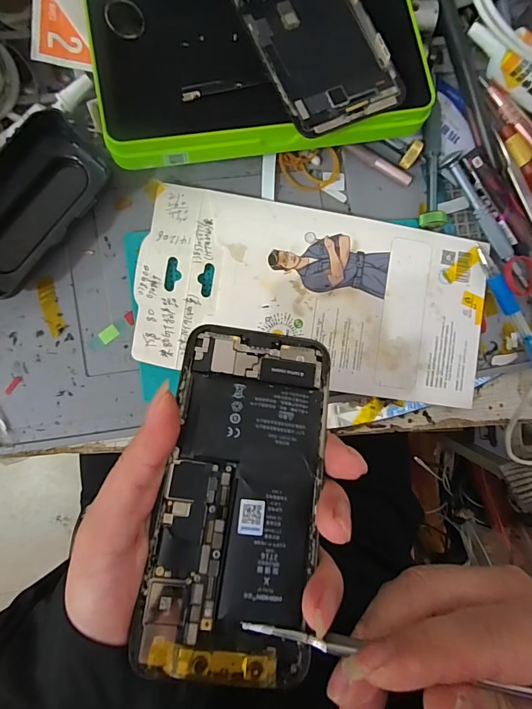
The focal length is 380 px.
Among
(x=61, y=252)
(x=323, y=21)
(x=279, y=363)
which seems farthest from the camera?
(x=61, y=252)

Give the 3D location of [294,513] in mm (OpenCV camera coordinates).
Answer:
(12, 68, 165)

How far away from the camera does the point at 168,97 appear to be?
218 mm

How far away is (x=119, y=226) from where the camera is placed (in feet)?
0.82

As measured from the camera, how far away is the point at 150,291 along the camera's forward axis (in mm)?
242

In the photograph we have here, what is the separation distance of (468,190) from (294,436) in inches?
8.52

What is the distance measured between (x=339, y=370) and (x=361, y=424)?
0.159 feet

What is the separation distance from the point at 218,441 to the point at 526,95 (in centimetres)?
30.6

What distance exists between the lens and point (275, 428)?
0.17 meters

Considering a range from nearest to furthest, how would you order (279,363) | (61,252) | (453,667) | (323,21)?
(453,667) → (279,363) → (323,21) → (61,252)

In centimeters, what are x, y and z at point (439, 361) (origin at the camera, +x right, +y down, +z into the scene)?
(12.1, 0.5, 26.8)

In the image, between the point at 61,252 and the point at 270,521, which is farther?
the point at 61,252

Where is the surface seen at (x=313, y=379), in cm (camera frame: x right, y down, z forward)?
(2.3, 1.2, 18.7)

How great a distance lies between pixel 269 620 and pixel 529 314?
10.55 inches

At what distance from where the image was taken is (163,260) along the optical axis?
24.4 centimetres

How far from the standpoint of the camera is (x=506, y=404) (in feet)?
0.95

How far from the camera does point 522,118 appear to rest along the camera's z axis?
26.8 centimetres

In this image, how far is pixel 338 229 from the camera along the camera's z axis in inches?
10.20

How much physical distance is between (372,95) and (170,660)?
0.29 m

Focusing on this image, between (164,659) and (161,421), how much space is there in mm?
89

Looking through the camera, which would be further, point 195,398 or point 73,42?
point 73,42

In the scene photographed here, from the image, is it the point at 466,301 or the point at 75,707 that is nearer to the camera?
the point at 75,707

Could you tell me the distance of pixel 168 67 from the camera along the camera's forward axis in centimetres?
22.1
